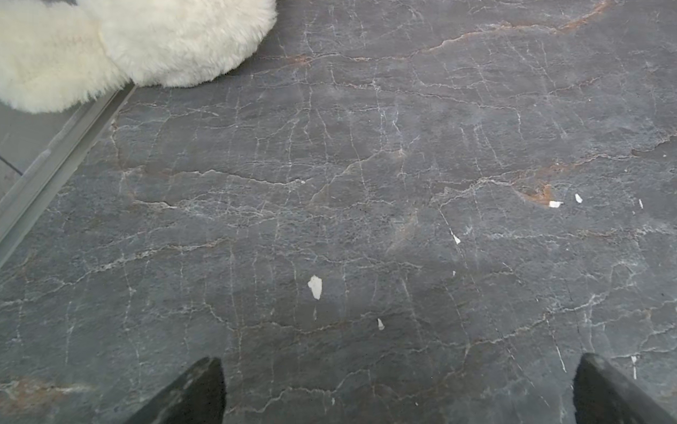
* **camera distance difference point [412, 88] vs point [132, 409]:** 7 cm
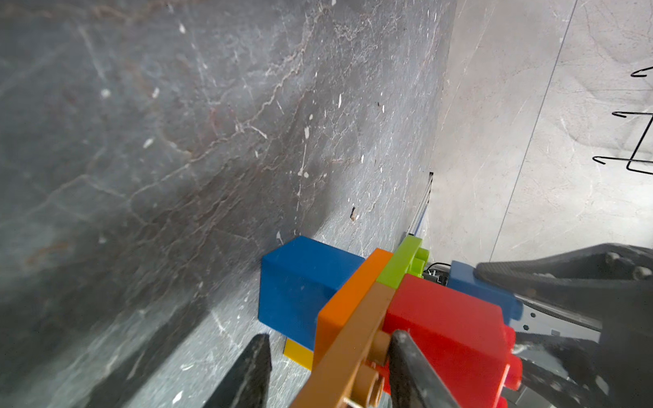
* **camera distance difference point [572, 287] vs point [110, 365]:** 5 cm
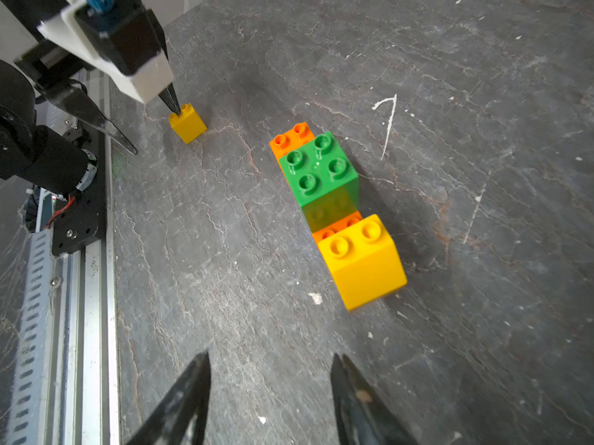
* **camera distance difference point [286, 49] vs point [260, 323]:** 11 cm
